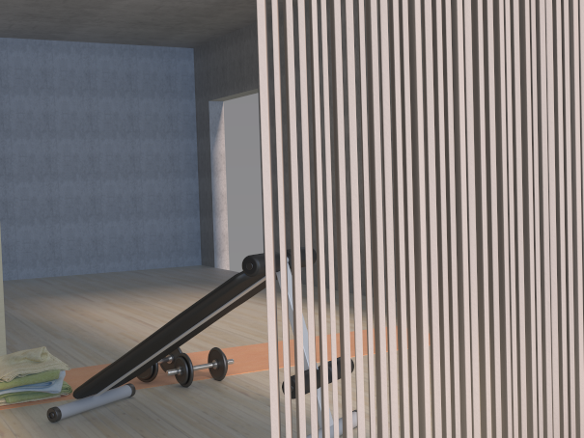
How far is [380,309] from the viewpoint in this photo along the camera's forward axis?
6.19 ft

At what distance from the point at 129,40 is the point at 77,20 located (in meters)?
1.27

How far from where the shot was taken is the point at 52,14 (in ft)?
28.6

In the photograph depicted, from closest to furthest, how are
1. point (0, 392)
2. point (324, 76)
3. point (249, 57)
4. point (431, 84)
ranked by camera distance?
point (324, 76)
point (431, 84)
point (0, 392)
point (249, 57)

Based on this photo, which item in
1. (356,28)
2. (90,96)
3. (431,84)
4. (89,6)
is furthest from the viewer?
(90,96)

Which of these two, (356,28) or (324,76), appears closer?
(324,76)

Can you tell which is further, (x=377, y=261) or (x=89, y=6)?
(x=89, y=6)

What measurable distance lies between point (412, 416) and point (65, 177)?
891 centimetres

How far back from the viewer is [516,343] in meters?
2.11

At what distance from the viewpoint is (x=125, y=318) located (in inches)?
265

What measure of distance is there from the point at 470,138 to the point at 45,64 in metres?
8.95

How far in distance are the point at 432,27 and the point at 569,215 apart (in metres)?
0.60

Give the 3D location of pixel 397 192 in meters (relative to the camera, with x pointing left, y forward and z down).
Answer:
(-0.24, 1.91, -0.06)

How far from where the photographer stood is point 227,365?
175 inches

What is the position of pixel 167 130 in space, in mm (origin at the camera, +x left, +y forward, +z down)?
(1554, 10841, -1107)

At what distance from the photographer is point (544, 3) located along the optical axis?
2101 mm

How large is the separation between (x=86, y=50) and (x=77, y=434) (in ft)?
24.7

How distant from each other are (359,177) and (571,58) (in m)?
5.40

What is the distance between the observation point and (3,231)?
9988mm

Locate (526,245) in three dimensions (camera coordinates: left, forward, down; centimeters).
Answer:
(-59, 211, 7)

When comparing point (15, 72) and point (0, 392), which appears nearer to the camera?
point (0, 392)

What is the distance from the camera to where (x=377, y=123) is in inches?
73.6

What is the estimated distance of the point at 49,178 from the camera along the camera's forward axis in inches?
402
